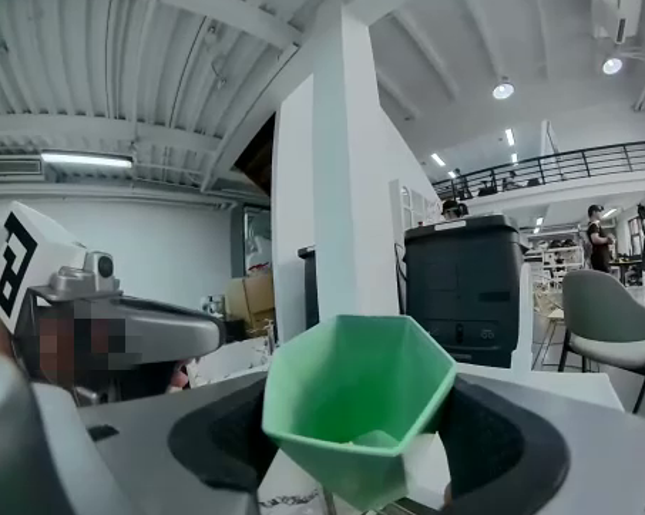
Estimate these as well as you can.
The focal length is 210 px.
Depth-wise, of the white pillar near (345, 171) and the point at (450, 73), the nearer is the white pillar near (345, 171).
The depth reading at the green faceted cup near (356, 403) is 0.11 meters.
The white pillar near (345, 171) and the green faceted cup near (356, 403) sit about 0.72 meters from each other.
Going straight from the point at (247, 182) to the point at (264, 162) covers 0.74 meters.
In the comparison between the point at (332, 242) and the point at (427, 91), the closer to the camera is the point at (332, 242).
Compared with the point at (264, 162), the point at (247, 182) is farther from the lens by 0.60 meters.
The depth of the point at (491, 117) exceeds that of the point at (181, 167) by 0.81 meters.
